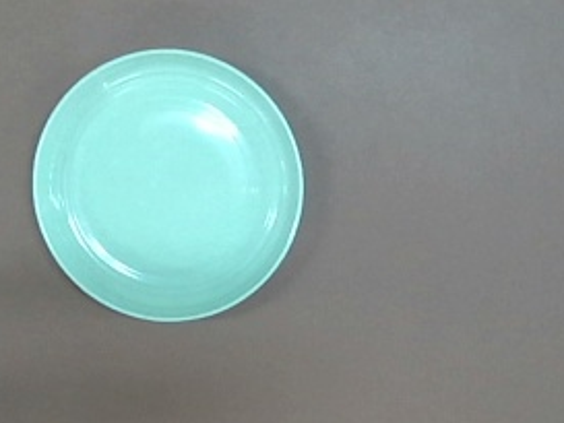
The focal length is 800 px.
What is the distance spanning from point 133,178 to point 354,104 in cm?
17.5

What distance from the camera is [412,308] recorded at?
624 millimetres

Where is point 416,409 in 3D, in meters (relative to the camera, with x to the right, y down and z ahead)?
(0.107, 0.159, 0.631)

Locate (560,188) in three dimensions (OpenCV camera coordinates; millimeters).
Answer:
(211, -16, 619)

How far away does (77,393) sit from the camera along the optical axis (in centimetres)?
62.2

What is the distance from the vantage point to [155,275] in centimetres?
60.8

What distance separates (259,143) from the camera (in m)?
0.603

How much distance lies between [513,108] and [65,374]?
1.316ft

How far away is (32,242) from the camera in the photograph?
611mm

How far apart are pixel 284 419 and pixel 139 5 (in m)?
0.336

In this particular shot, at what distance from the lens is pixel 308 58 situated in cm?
60.7

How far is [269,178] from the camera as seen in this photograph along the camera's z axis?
0.605m

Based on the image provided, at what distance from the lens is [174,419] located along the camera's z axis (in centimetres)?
62.6

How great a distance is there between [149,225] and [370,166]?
17.3 centimetres

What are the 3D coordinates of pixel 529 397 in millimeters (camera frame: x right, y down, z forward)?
(197, 149, 632)

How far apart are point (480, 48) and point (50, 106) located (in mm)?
322

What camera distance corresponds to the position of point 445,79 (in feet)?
2.004

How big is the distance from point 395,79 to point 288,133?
0.305ft
